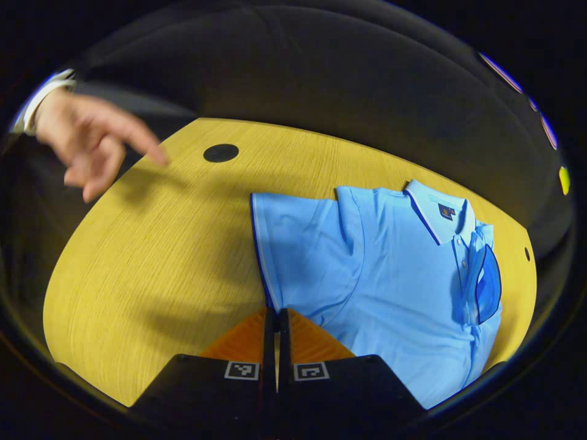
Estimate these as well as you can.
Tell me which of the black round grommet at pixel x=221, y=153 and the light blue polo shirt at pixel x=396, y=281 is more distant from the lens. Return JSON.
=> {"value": "black round grommet"}
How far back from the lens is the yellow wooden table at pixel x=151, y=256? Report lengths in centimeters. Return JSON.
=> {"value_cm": 16.2}
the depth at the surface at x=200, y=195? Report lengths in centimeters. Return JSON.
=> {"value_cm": 21.8}
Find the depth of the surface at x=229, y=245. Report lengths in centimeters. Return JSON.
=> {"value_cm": 18.3}
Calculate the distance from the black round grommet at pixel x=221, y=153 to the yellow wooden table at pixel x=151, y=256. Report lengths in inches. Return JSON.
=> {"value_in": 7.8}
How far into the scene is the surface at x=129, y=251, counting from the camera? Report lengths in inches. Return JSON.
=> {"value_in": 6.3}
